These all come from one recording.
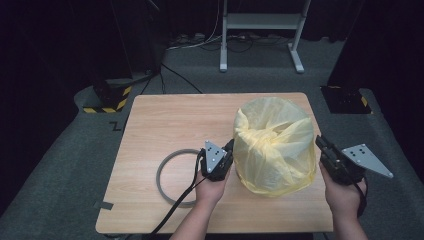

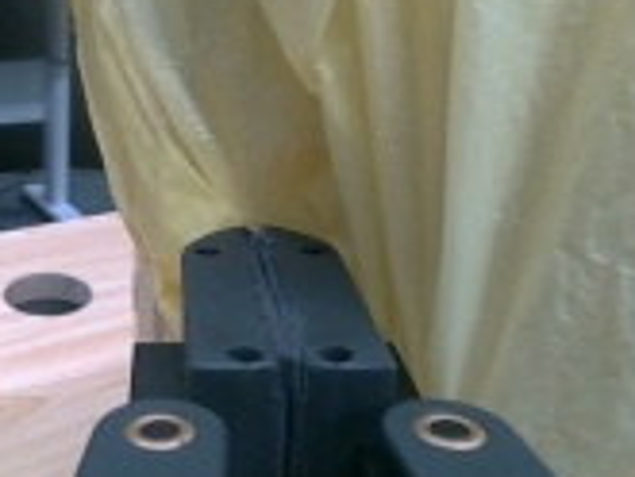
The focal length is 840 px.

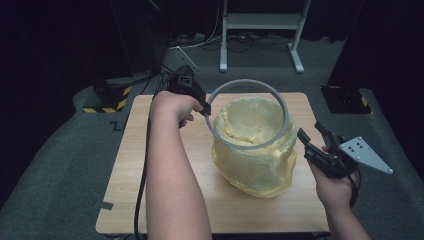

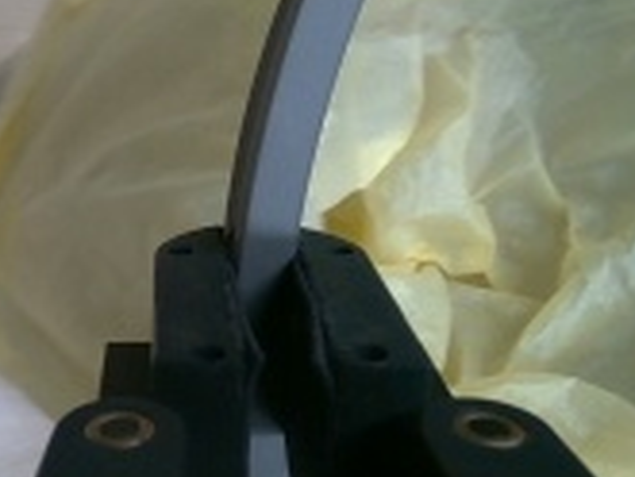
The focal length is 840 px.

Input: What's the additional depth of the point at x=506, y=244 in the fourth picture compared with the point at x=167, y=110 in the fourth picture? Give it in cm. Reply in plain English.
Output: Around 13.9cm, I think.
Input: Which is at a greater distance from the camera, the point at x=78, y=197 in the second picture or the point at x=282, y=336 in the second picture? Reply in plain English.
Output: The point at x=78, y=197 in the second picture lies farther out.
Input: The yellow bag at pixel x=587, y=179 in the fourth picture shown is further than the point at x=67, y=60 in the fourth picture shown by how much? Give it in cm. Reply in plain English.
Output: Looks like 9.7cm.
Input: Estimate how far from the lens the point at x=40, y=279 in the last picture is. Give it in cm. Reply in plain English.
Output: 21.3cm from the camera.
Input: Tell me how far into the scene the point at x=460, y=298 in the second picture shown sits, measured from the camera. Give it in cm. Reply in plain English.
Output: About 11.8cm.
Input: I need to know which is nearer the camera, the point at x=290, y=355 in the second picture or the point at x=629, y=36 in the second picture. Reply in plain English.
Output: Pretty sure it's the point at x=290, y=355 in the second picture.
